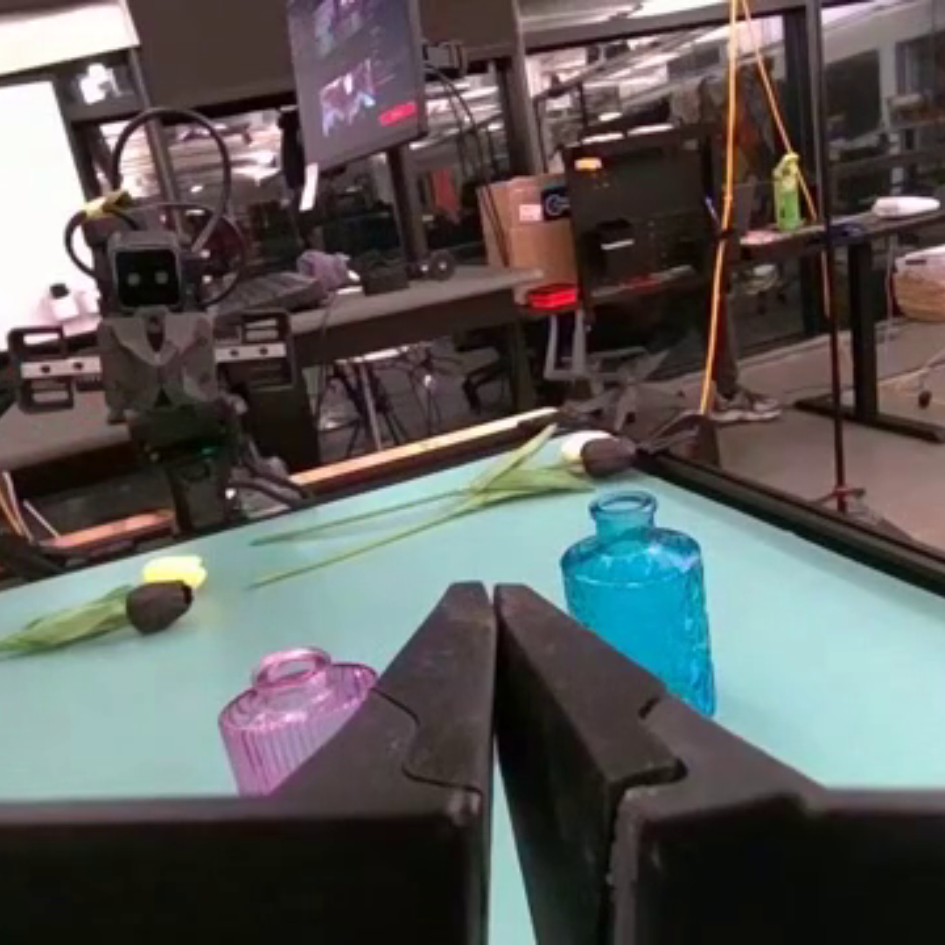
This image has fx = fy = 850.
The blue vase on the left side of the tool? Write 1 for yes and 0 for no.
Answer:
0
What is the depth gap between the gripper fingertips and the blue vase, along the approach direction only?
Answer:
23.9 centimetres.
